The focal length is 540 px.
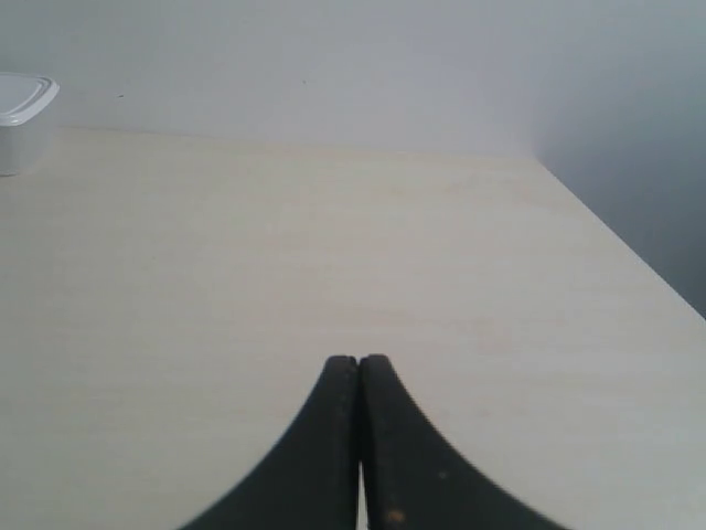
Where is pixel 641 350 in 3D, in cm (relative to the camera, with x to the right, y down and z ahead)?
(23.5, 8.7, 44.6)

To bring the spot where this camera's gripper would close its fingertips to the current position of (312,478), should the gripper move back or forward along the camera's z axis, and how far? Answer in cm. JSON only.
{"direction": "back", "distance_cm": 4.8}

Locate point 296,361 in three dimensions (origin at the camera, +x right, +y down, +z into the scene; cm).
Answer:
(-3.9, 8.2, 38.0)

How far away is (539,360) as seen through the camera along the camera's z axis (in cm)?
41.7

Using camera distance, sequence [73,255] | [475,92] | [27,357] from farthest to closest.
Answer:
[475,92] > [73,255] > [27,357]

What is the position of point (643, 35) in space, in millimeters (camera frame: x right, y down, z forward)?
(373, -265, 702)

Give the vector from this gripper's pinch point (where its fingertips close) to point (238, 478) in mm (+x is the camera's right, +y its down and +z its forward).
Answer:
(-63, 95, 180)

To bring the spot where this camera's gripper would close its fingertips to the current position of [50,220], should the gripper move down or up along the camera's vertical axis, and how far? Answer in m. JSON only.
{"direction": "up", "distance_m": 0.054}

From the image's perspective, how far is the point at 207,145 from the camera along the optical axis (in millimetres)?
672

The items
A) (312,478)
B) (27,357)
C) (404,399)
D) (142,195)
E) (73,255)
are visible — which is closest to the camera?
(312,478)

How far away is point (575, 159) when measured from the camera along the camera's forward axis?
79.8 cm

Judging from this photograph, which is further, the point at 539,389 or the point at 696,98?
the point at 696,98

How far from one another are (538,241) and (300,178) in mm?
273

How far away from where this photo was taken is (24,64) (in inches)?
23.95

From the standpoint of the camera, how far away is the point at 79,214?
1.640 ft

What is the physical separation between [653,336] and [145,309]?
1.358ft

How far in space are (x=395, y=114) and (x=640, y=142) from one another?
373mm

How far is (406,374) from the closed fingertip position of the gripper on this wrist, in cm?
27.3

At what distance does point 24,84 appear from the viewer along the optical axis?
0.58 metres

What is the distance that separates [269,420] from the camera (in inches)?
13.21

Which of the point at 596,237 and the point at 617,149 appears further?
the point at 617,149

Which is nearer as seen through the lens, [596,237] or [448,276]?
[448,276]

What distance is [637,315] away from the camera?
0.49 m

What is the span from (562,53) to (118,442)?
660 millimetres

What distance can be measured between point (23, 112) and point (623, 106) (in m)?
0.73

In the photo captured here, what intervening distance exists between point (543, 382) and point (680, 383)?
0.11 m

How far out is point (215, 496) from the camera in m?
0.29
